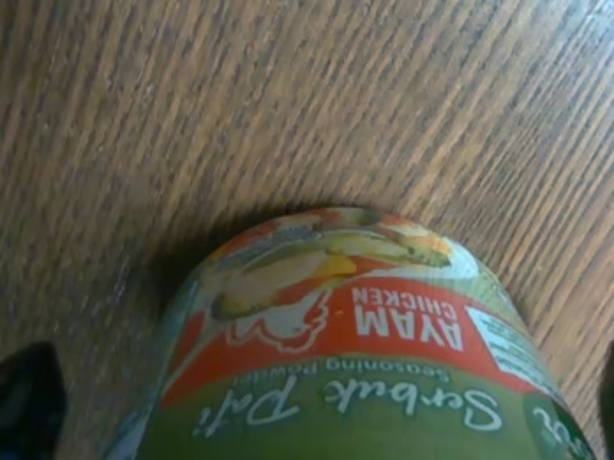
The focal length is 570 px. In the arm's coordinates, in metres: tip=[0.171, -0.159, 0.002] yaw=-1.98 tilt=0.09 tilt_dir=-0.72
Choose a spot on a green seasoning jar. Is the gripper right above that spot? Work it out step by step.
Green seasoning jar: at (360, 358)
Going straight down, the gripper lands at: (334, 319)
Gap right in the picture ≈ 0.003 m
Gap up in the picture ≈ 0.026 m (as if seen from straight overhead; perspective puts the point's pixel below the landing spot)
Picture right, in the arm's axes = (cos(yaw), sin(yaw)) = (cos(-1.98), sin(-1.98)) = (-0.398, -0.917)
Picture up, in the arm's axes = (-sin(yaw), cos(yaw)) = (0.917, -0.398)
Move = gap right × picture right + gap up × picture up = 0.003 × (-0.398, -0.917) + 0.026 × (0.917, -0.398) = (0.023, -0.013) m
Goal = tip + move = (0.171, -0.159) + (0.023, -0.013) = (0.194, -0.172) m
Length of the move = √(0.023² + (-0.013)²) = 0.026 m
Lined up (within 0.02 m)? 0.026 ≥ 0.02, so no
